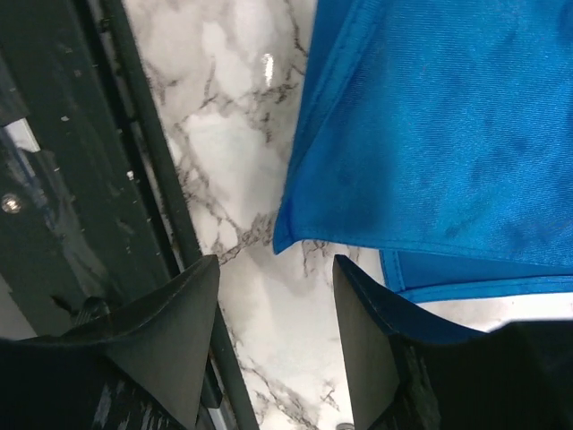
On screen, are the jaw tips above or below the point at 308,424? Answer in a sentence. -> The jaw tips appear above the point at 308,424 in the photo.
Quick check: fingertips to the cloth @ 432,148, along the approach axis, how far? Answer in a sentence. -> The approach depth from the fingertips to the cloth @ 432,148 is about 0.024 m.
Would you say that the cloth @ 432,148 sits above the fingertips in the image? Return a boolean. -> True.
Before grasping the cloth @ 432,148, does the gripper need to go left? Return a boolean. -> false
